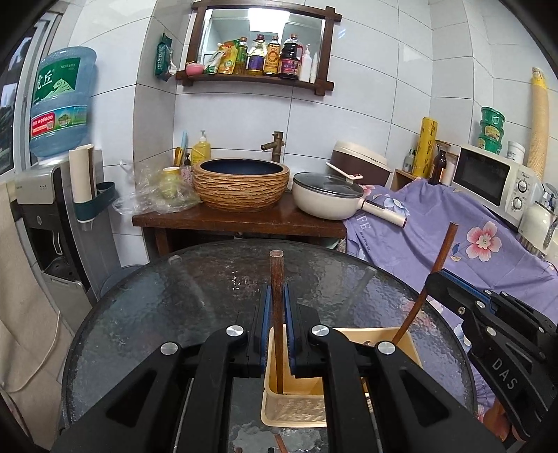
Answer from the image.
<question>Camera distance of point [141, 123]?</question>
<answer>23.9 inches</answer>
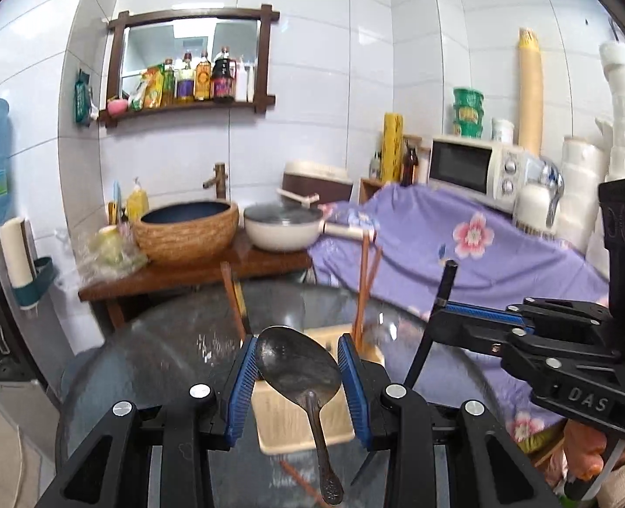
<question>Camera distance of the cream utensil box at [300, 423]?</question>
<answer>10.2 inches</answer>
